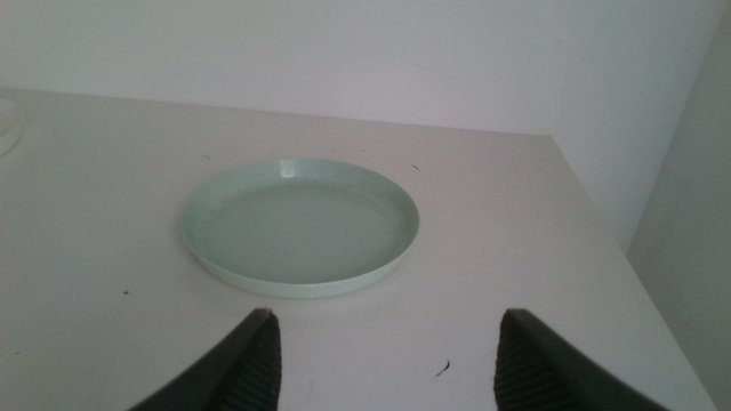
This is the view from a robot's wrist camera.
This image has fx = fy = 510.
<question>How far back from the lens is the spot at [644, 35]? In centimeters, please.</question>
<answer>Approximately 56.0 centimeters.</answer>
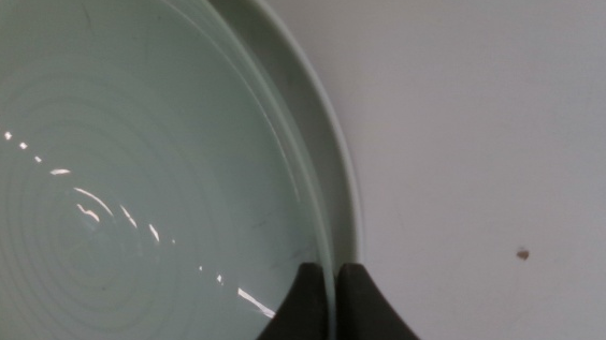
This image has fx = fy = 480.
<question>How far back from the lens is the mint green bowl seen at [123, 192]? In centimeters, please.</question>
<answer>Approximately 14.5 centimeters.</answer>
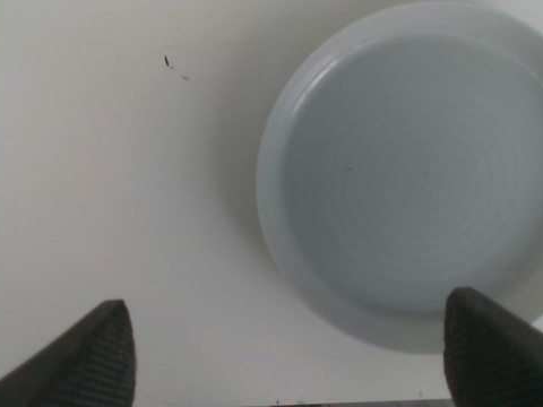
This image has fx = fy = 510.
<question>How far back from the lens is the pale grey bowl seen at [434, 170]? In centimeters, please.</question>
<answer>Approximately 27.0 centimeters.</answer>
